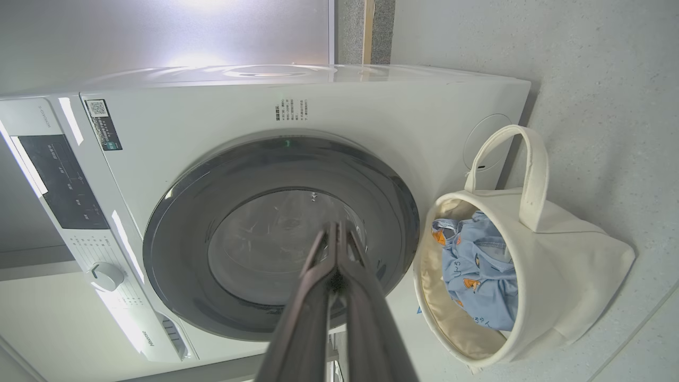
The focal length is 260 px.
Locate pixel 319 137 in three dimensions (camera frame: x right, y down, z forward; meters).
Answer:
(-0.026, -0.075, 0.373)

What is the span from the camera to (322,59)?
1.104m

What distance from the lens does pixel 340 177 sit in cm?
38.5

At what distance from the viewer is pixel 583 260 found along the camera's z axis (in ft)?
1.011

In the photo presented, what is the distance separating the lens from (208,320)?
0.492 m

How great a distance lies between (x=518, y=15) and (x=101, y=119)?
67.0 centimetres

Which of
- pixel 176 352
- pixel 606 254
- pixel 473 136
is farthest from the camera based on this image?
pixel 176 352

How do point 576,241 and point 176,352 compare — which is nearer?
point 576,241

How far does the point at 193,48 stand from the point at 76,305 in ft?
3.884

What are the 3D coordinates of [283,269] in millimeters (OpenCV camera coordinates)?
(-109, 164, 534)

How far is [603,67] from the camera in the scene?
344 millimetres

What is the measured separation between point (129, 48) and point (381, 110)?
1066 mm

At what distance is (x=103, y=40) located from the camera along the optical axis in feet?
2.941

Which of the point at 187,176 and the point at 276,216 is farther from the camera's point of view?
the point at 276,216

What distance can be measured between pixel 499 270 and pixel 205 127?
0.425 metres

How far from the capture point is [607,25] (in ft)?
1.086

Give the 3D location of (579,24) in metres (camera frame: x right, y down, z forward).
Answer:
(0.358, -0.244, 0.364)

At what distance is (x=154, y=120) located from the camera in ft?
1.070

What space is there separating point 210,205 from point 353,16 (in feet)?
2.750

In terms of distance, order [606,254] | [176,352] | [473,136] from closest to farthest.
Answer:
1. [606,254]
2. [473,136]
3. [176,352]

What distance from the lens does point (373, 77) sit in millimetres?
401

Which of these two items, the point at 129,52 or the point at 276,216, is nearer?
the point at 276,216

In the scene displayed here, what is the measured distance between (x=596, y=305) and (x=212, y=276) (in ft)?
1.936
